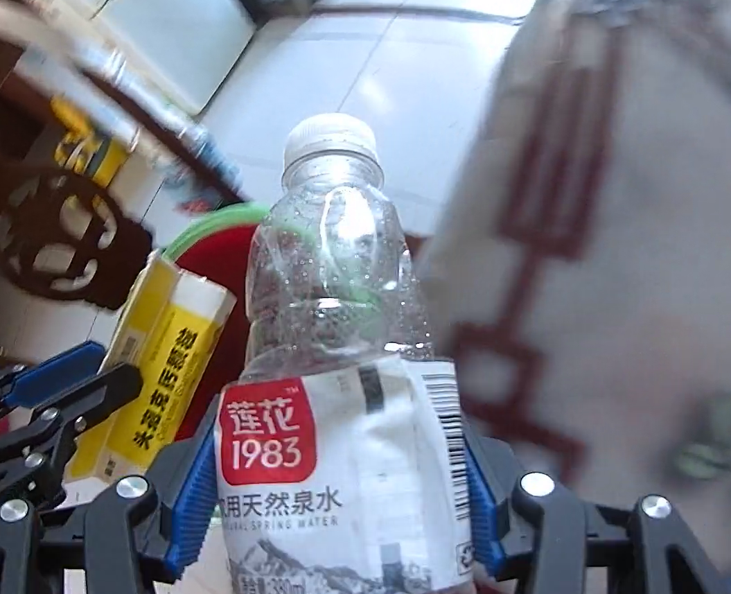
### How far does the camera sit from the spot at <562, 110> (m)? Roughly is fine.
Depth: 0.20 m.

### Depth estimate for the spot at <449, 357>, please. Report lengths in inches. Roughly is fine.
Its depth is about 7 in.

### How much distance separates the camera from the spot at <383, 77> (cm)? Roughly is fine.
The spot at <383, 77> sits about 121 cm away.

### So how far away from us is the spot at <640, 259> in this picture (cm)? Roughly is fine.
About 17 cm from the camera.

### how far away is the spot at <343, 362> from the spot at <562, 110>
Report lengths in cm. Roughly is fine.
They're about 19 cm apart.

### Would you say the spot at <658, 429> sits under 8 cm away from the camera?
nope

